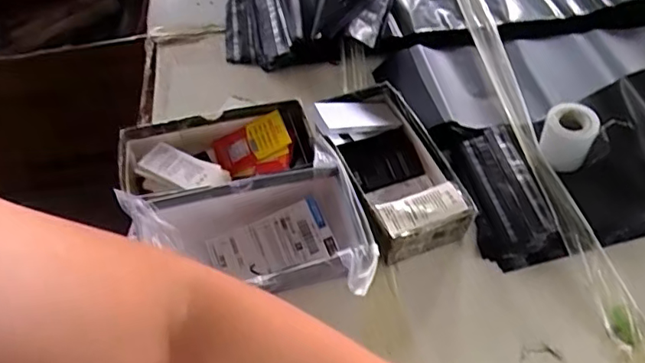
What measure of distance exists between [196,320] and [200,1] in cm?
63.2

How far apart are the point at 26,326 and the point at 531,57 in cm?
67.4

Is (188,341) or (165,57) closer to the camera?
(188,341)

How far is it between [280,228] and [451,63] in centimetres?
34.2

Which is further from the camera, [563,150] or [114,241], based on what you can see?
[563,150]

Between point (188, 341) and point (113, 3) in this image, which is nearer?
point (188, 341)

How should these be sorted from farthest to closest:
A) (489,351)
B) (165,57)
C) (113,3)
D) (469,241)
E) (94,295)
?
(113,3)
(165,57)
(469,241)
(489,351)
(94,295)

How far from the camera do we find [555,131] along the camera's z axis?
59.8 centimetres

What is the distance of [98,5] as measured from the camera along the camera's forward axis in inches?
45.30

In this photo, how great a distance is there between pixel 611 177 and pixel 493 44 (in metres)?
0.234

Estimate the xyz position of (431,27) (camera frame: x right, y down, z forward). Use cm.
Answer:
(15.0, -21.2, 74.1)

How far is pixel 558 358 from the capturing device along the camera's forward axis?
52.9 cm

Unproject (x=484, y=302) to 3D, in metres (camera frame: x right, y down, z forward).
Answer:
(0.166, 0.124, 0.563)

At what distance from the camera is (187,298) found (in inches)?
12.94

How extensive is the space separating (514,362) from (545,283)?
0.093m

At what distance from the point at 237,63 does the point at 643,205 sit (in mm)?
540

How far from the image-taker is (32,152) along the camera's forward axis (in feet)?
3.700

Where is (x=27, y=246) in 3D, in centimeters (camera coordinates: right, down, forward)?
(-15.3, 3.3, 28.6)

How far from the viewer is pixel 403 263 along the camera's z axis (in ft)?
1.924

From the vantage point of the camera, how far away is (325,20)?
732 mm

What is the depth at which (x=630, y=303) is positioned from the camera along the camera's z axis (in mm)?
544

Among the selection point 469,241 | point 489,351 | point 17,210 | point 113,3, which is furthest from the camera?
point 113,3

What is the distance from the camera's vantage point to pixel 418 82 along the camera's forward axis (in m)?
0.743
